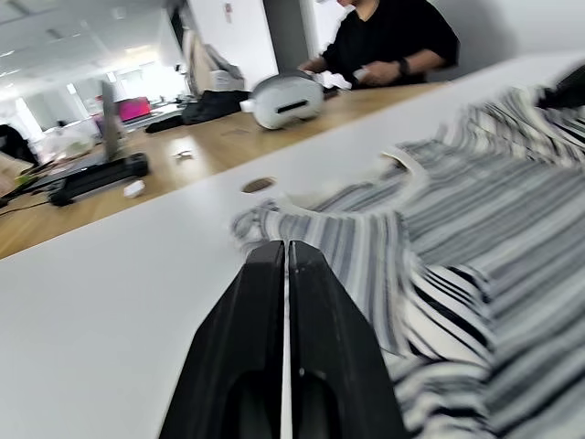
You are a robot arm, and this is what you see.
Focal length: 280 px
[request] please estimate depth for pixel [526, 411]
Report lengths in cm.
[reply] 10.3cm
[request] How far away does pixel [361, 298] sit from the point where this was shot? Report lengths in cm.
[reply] 16.0cm
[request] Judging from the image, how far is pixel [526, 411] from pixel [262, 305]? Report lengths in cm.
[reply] 11.5cm
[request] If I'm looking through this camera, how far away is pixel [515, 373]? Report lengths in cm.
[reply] 11.5cm
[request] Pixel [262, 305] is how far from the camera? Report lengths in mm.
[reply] 62mm
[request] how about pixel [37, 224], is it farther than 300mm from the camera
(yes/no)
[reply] Yes
